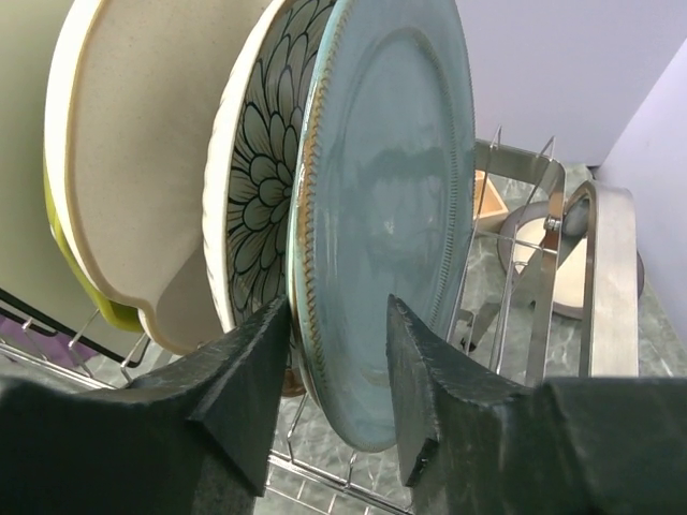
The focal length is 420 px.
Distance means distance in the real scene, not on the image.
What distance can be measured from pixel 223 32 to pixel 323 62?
9.0 cm

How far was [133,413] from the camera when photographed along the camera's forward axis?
4.4 centimetres

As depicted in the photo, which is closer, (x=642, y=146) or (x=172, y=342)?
(x=172, y=342)

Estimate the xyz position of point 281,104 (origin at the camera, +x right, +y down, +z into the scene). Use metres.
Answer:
(-0.032, -0.068, 0.192)

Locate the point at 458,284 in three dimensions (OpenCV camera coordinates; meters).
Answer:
(0.072, 0.020, 0.287)

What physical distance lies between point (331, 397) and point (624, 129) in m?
0.84

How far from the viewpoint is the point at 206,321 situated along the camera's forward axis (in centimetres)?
19.8

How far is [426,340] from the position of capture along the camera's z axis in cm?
10.0

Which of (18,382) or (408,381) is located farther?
(408,381)

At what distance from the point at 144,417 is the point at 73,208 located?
0.359 ft

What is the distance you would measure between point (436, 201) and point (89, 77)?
17.9 cm

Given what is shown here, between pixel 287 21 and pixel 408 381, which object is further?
pixel 287 21

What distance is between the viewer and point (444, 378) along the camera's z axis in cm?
7.8

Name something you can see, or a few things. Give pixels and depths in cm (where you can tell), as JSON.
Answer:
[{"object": "teal-grey plate", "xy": [398, 182], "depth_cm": 19.7}, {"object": "flower-patterned plate", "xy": [263, 161]}]

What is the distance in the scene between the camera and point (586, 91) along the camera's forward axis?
690mm

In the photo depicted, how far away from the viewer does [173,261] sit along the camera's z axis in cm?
17.5

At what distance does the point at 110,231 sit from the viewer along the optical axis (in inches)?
5.64

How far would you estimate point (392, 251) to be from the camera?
19.9 centimetres
